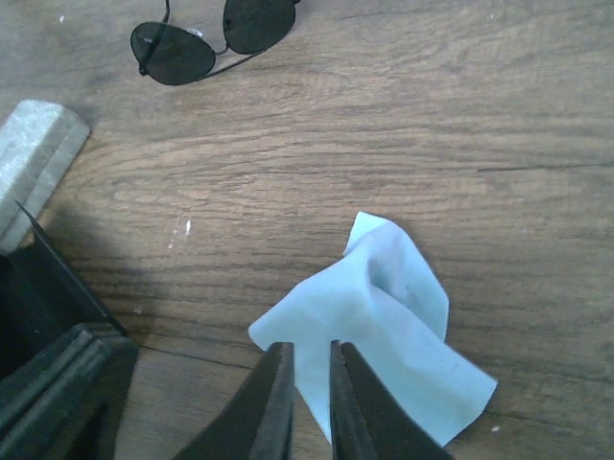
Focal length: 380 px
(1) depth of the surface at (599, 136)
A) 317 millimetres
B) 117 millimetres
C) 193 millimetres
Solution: C
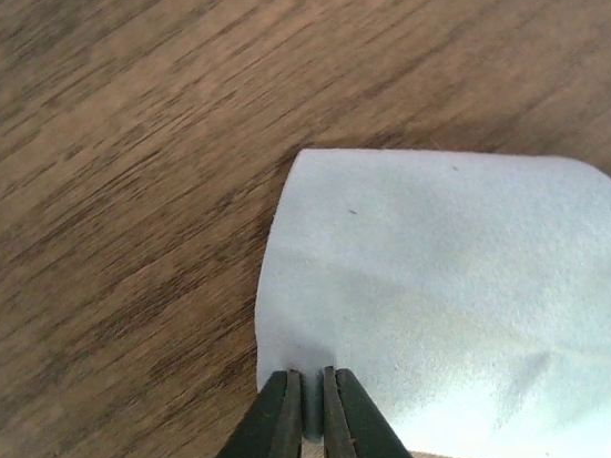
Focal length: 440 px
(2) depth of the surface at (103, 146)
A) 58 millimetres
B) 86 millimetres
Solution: B
